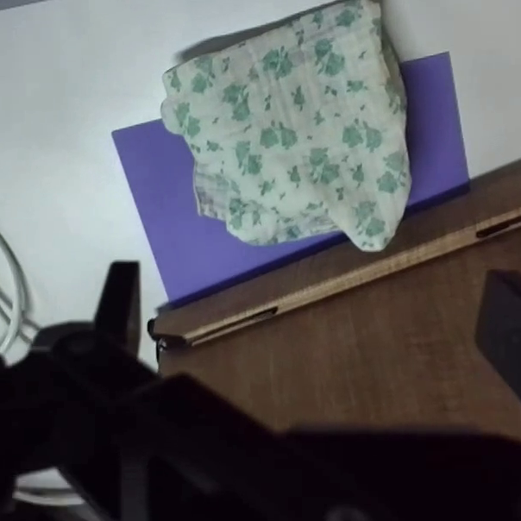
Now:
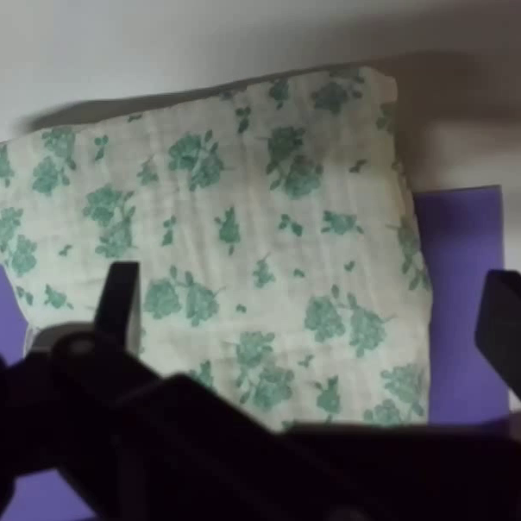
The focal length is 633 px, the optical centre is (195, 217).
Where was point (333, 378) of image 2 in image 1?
[359, 165]
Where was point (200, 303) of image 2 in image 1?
[288, 137]
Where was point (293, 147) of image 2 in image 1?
[328, 49]
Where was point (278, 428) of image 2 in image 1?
[333, 192]
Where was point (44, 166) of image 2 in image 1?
[197, 78]
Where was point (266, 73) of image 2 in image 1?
[309, 8]
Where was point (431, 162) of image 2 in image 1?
[408, 44]
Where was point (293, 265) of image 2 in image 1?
[334, 111]
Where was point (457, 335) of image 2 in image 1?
[433, 140]
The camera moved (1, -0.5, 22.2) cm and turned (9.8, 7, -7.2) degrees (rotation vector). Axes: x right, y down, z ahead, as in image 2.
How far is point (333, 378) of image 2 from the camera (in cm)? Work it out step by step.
In image 1: (359, 165)
Lens distortion: small
Without the rotation = (359, 165) rotated by (-9.8, -7, 7.2) degrees = (277, 289)
Shift in y = 289 - 378 = -89 px
Pixels from centre = 289 - 217 = 72 px
Depth = (focal length * move down - pixels from centre * move ahead) / shift = (633 * (-0.5) - 72 * 22.2) / (-89) = (-316.5 - 1598.4) / (-89) = -1914.9 / (-89) = 21.5 cm
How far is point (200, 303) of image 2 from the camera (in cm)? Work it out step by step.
In image 1: (288, 137)
Lens distortion: small
Without the rotation = (288, 137) rotated by (-9.8, -7, 7.2) degrees = (212, 253)
Shift in y = 253 - 303 = -50 px
Pixels from centre = 253 - 217 = 36 px
Depth = (focal length * move down - pixels from centre * move ahead) / shift = (633 * (-0.5) - 36 * 22.2) / (-50) = (-316.5 - 799.2) / (-50) = -1115.7 / (-50) = 22.3 cm
